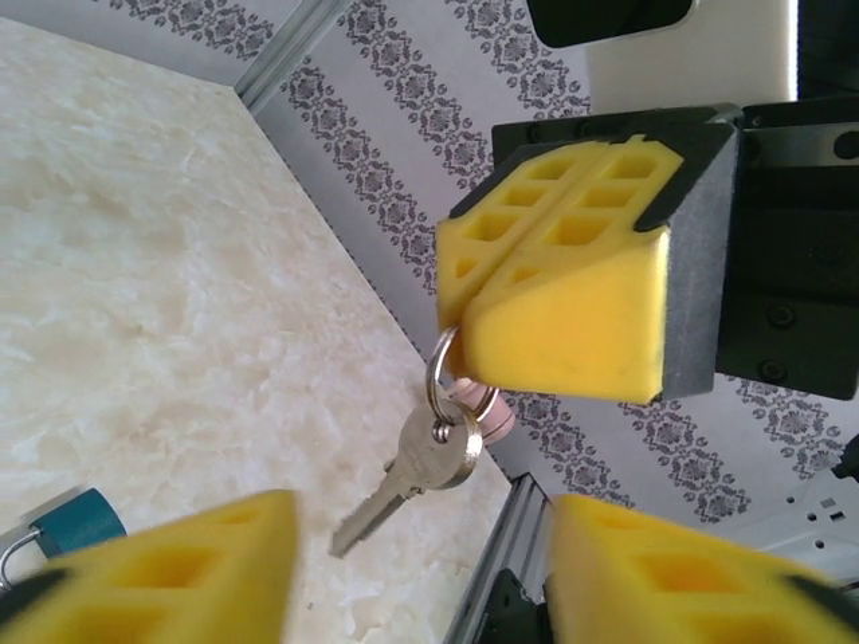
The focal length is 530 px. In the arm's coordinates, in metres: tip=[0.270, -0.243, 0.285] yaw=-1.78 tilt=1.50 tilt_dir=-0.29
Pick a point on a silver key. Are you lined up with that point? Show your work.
Silver key: at (403, 483)
Spot straight below the gripper: below the picture
Error right in the picture ~ -0.003 m
Error up in the picture ~ 0.009 m
Picture right, in the arm's axes = (cos(yaw), sin(yaw)) = (cos(-1.78), sin(-1.78)) = (-0.208, -0.978)
Picture up, in the arm's axes = (-sin(yaw), cos(yaw)) = (0.978, -0.208)
Move = error right * picture right + error up * picture up = -0.003 * (-0.208, -0.978) + 0.009 * (0.978, -0.208) = (0.009, 0.001) m
Target = tip + move = (0.270, -0.243) + (0.009, 0.001) = (0.279, -0.242) m
Length of the move = sqrt(0.009**2 + 0.001**2) = 0.009 m
Lined up (within 0.02 m)? 0.009 < 0.02, so yes
